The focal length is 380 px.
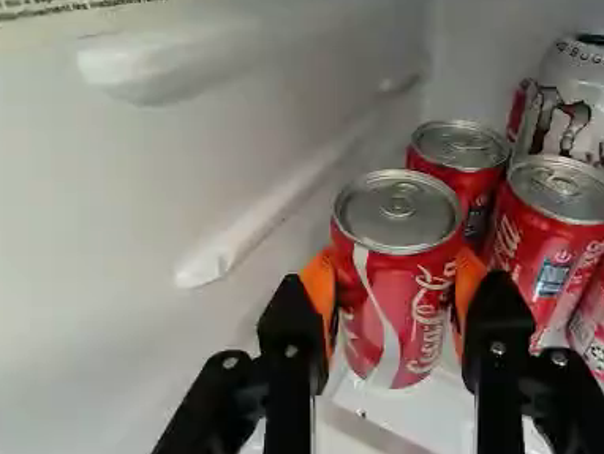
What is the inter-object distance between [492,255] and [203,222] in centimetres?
13.6

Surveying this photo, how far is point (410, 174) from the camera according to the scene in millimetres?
163

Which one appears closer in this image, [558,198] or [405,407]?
[558,198]

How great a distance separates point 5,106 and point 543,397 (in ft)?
0.532

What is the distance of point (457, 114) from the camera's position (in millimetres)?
326

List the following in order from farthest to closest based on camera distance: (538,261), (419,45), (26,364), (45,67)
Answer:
(419,45) → (538,261) → (26,364) → (45,67)

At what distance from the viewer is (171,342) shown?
17.9cm

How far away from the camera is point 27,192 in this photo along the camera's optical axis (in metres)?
0.114

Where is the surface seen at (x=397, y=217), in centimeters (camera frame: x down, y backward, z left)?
(-0.3, -14.8, -3.8)

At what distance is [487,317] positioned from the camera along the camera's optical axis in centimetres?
12.2

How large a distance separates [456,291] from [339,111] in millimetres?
126

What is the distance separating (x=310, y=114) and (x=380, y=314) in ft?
0.355

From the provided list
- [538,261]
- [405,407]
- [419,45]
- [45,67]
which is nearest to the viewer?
[45,67]

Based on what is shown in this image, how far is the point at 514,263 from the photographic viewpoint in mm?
164

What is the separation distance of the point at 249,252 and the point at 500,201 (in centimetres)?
12.4

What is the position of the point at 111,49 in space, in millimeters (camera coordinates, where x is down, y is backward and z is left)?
(-49, -115, 51)

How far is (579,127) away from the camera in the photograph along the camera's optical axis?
0.533 feet

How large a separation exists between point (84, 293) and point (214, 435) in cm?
6.1

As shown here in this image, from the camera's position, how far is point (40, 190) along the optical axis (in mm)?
117

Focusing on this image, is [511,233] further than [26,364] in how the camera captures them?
Yes

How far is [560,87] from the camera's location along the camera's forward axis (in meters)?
0.164

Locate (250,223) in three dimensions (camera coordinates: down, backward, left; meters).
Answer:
(-0.002, -0.189, 0.022)

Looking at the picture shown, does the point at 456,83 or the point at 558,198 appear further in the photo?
the point at 456,83
